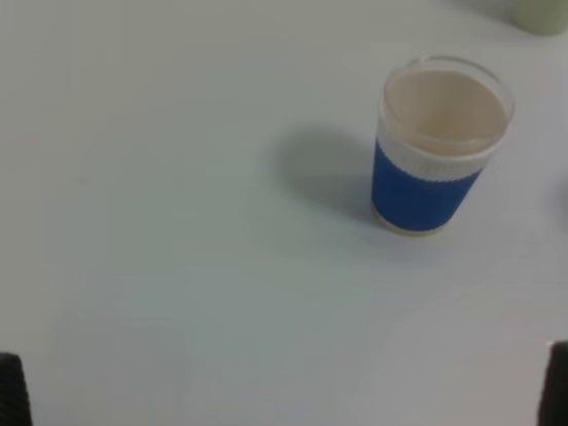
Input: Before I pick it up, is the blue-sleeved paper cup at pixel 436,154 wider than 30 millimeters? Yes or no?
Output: Yes.
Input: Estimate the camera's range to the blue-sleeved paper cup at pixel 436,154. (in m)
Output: Depth: 0.323 meters.
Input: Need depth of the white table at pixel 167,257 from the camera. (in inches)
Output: Around 15.2 inches.
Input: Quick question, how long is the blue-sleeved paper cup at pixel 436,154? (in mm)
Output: I make the blue-sleeved paper cup at pixel 436,154 about 106 millimeters.
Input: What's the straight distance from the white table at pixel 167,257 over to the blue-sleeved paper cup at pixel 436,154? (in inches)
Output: Close to 6.6 inches.
